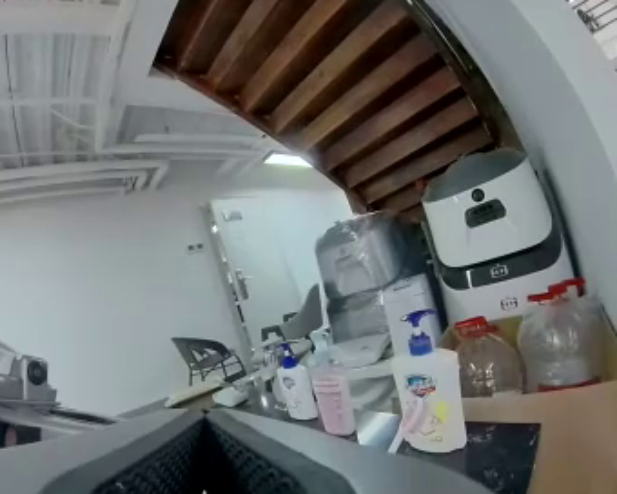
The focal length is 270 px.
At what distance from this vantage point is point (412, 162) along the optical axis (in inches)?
92.84

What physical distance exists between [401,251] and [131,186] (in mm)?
2484

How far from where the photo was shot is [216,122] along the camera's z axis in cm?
250.7

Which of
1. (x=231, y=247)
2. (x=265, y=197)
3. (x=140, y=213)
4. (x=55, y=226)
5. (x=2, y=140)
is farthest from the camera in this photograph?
(x=265, y=197)

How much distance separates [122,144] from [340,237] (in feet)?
6.091

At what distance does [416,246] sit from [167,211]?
236.7 centimetres

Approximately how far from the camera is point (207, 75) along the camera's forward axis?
172.7cm

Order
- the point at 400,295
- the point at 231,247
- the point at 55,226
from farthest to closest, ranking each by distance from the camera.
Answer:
1. the point at 231,247
2. the point at 55,226
3. the point at 400,295

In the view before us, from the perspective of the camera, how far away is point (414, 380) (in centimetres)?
35.9

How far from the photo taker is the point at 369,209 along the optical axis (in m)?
2.763

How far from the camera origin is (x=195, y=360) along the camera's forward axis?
6.798 feet

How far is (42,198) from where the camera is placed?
1752 mm

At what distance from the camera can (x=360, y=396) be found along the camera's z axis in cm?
116.0

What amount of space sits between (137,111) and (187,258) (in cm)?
153.9

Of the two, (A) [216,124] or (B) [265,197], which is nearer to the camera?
(A) [216,124]

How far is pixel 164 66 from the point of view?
1.521 m

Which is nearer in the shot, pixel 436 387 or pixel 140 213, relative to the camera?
pixel 436 387

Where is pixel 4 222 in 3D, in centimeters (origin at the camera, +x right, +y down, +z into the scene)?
(-259.8, -31.8, 144.1)

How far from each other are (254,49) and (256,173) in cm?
226.5

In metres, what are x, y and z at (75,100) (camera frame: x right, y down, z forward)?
(-1.477, -1.089, 1.321)

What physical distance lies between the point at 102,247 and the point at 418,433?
2705mm

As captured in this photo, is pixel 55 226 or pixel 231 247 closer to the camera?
pixel 55 226

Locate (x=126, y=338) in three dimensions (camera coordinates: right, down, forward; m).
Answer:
(-1.600, 0.833, 1.996)
